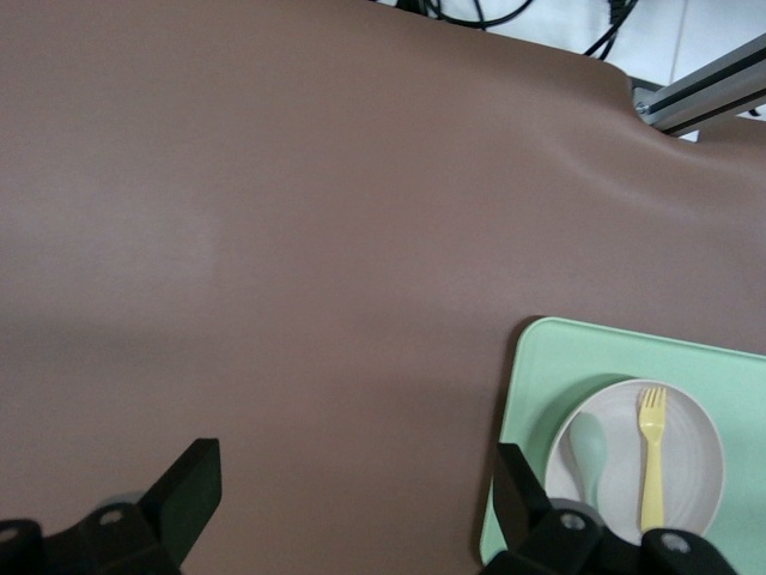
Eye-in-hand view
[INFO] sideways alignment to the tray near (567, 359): Right by 0.192 m
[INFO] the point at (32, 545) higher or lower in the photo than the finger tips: Lower
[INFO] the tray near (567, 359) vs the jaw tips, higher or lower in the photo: Higher
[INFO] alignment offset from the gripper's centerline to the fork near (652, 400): Right by 0.280 m and down by 0.074 m
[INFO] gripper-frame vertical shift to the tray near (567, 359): Down by 0.032 m
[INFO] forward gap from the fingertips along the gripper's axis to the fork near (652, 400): 0.298 m
